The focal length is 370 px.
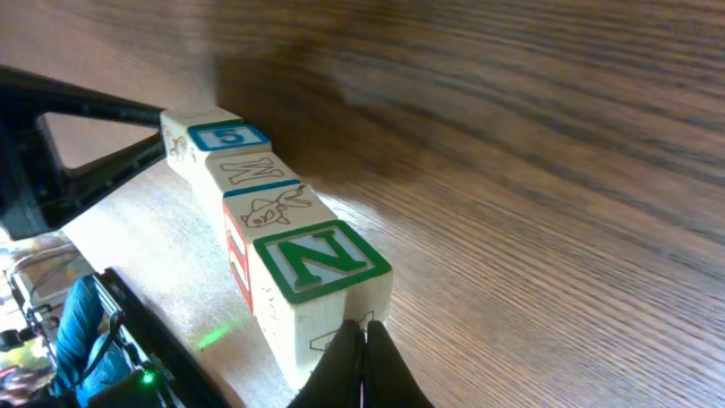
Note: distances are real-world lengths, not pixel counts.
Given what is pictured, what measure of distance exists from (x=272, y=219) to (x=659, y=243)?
0.107 m

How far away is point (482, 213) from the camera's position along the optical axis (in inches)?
4.76

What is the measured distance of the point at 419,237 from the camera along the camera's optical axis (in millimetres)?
141

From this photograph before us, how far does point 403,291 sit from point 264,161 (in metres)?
0.080

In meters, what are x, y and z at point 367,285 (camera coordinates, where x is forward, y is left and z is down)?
(0.098, -0.002, 0.022)

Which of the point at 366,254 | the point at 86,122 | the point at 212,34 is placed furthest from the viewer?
the point at 86,122

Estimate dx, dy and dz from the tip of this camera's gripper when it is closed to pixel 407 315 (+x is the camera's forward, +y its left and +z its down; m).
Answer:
(0.063, -0.021, 0.014)

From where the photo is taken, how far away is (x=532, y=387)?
129mm

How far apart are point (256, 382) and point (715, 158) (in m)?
0.307

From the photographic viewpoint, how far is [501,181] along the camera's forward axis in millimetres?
113

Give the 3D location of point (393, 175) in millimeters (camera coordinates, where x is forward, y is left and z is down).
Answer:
(139, -13, -11)

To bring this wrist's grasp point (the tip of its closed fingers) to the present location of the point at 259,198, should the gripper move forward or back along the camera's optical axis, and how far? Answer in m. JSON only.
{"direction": "forward", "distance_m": 0.033}

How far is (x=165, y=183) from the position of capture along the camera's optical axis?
0.283 m

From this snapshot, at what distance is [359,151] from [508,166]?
58 millimetres

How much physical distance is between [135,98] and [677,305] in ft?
1.061

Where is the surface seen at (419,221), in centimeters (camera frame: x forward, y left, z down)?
(13.8, -2.3, 0.7)

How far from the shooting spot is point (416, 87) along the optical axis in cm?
12.2

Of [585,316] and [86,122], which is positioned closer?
[585,316]

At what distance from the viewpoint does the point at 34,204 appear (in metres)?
0.157

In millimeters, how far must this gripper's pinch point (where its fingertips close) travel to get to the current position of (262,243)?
38

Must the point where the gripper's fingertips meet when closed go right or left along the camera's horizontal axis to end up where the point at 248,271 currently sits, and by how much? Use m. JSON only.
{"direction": "left", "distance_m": 0.034}

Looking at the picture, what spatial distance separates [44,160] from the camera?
6.23 inches

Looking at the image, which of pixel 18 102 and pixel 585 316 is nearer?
pixel 585 316

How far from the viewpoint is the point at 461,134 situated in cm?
11.7

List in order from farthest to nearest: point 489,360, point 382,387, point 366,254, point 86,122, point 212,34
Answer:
point 86,122
point 212,34
point 489,360
point 366,254
point 382,387

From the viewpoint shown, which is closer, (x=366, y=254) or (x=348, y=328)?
(x=348, y=328)

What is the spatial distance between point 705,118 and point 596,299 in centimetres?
5.4
